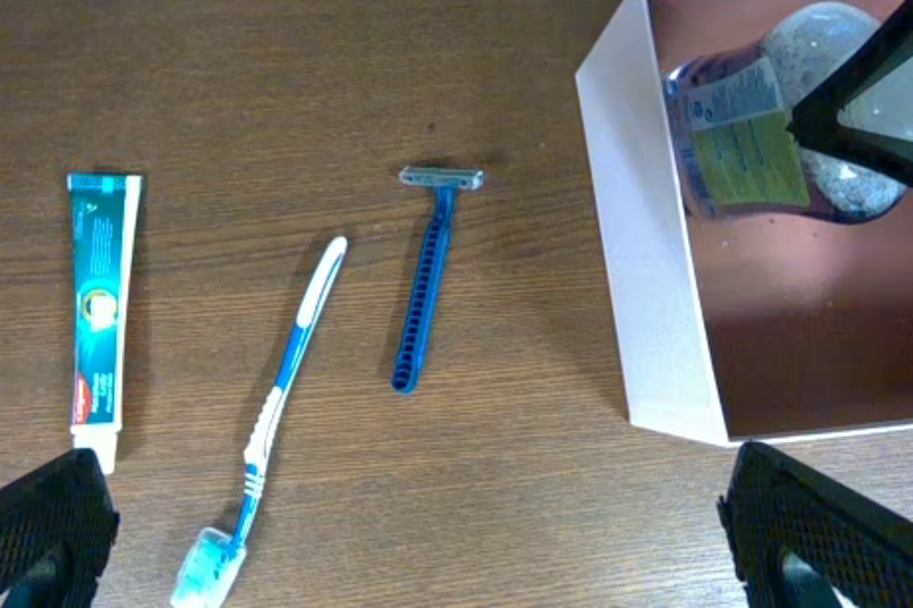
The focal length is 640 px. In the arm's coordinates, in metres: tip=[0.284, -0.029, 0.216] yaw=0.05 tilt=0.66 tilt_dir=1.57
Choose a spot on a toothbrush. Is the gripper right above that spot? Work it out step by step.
Toothbrush: pixel (217, 551)
Spot straight below the gripper: (404, 414)
Error right in the picture ~ -0.084 m
Error up in the picture ~ -0.062 m
Picture right, in the arm's axes = (cos(yaw), sin(yaw)) = (cos(0.05), sin(0.05)) = (0.999, 0.050)
Picture up, in the arm's axes = (-sin(yaw), cos(yaw)) = (-0.050, 0.999)
Move = error right * picture right + error up * picture up = -0.084 * (0.999, 0.050) + (-0.062) * (-0.050, 0.999) = (-0.081, -0.066) m
New position = tip + move = (0.284, -0.029) + (-0.081, -0.066) = (0.203, -0.095) m
Distance to move = sqrt((-0.081)**2 + (-0.066)**2) = 0.104 m
Lined up (within 0.02 m)? 0.104 >= 0.02, so no
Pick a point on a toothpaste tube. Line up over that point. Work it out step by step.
Toothpaste tube: pixel (103, 192)
Spot straight below the gripper: (404, 414)
Error right in the picture ~ -0.153 m
Error up in the picture ~ 0.107 m
Picture right, in the arm's axes = (cos(yaw), sin(yaw)) = (cos(0.05), sin(0.05)) = (0.999, 0.050)
Picture up, in the arm's axes = (-sin(yaw), cos(yaw)) = (-0.050, 0.999)
Move = error right * picture right + error up * picture up = -0.153 * (0.999, 0.050) + 0.107 * (-0.050, 0.999) = (-0.158, 0.099) m
New position = tip + move = (0.284, -0.029) + (-0.158, 0.099) = (0.126, 0.070) m
Distance to move = sqrt((-0.158)**2 + 0.099**2) = 0.186 m
Lined up before moving (within 0.02 m)? 0.186 >= 0.02, so no
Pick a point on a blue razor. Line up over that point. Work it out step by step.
Blue razor: pixel (446, 180)
Spot straight below the gripper: (404, 414)
Error right in the picture ~ 0.019 m
Error up in the picture ~ 0.117 m
Picture right, in the arm's axes = (cos(yaw), sin(yaw)) = (cos(0.05), sin(0.05)) = (0.999, 0.050)
Picture up, in the arm's axes = (-sin(yaw), cos(yaw)) = (-0.050, 0.999)
Move = error right * picture right + error up * picture up = 0.019 * (0.999, 0.050) + 0.117 * (-0.050, 0.999) = (0.013, 0.118) m
New position = tip + move = (0.284, -0.029) + (0.013, 0.118) = (0.297, 0.089) m
Distance to move = sqrt(0.013**2 + 0.118**2) = 0.119 m
Lined up before moving (within 0.02 m)? 0.119 >= 0.02, so no
